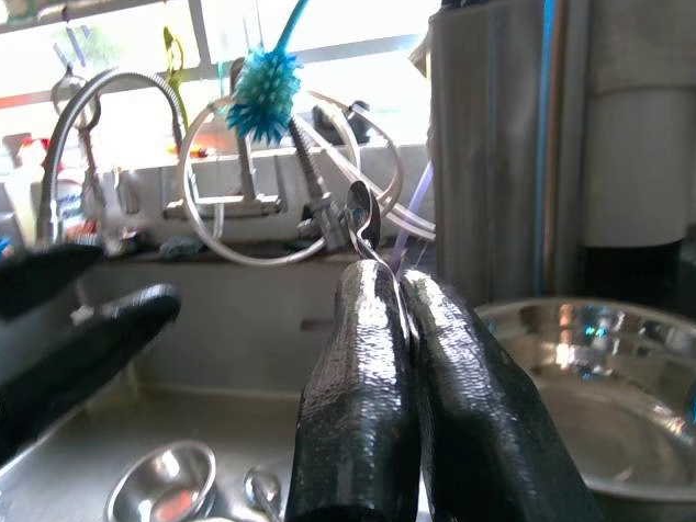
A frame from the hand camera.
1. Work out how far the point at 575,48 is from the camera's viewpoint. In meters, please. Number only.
0.274
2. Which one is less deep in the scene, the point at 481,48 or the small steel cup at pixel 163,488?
point at 481,48
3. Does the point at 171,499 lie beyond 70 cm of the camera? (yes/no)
No.
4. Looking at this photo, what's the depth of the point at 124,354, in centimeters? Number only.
17.8
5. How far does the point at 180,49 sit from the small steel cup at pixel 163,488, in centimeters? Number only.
57.4
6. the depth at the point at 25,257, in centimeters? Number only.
20.2
